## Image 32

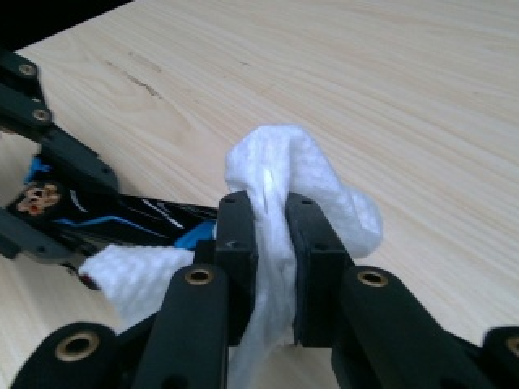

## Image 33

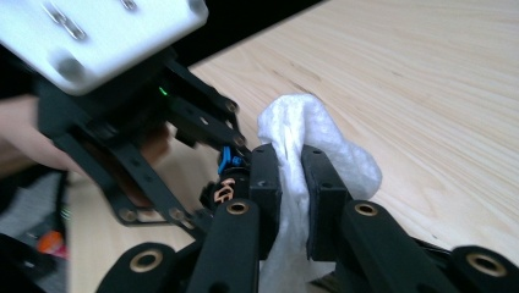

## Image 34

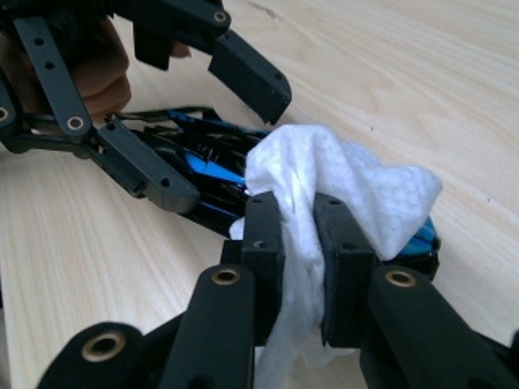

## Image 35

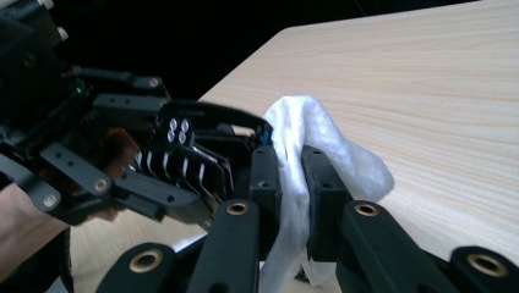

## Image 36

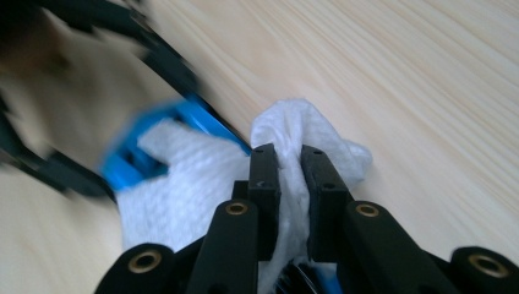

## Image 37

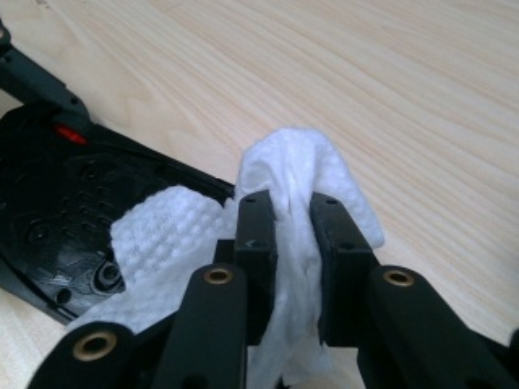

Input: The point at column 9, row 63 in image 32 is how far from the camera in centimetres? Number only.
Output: 14.6
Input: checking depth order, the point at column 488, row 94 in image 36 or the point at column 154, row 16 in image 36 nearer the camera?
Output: point at column 488, row 94 in image 36
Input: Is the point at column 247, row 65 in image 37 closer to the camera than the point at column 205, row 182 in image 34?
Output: no
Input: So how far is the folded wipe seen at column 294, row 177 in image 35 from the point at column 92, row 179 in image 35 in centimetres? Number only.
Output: 9.4
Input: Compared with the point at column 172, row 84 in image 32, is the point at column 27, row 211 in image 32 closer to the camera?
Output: yes
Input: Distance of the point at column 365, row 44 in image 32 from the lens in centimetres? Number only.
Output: 32.5
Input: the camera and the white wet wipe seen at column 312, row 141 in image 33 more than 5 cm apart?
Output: yes
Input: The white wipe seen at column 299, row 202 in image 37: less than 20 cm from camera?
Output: yes
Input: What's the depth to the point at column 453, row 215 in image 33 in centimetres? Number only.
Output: 16.6
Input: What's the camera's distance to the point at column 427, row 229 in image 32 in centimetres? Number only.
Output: 19.7
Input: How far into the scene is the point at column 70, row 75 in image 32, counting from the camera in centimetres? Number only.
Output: 32.6
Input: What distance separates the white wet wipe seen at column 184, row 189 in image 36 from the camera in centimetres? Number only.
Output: 9.9
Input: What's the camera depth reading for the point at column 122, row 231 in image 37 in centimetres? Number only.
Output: 9.9
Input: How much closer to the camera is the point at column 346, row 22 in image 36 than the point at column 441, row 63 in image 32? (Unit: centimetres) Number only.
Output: 10.1
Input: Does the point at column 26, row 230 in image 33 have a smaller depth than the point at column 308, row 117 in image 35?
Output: no
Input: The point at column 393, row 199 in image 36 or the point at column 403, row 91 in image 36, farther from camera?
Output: point at column 403, row 91 in image 36
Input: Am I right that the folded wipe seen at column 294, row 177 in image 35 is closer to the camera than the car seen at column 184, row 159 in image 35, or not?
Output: yes
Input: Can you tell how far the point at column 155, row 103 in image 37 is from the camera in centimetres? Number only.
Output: 20.1
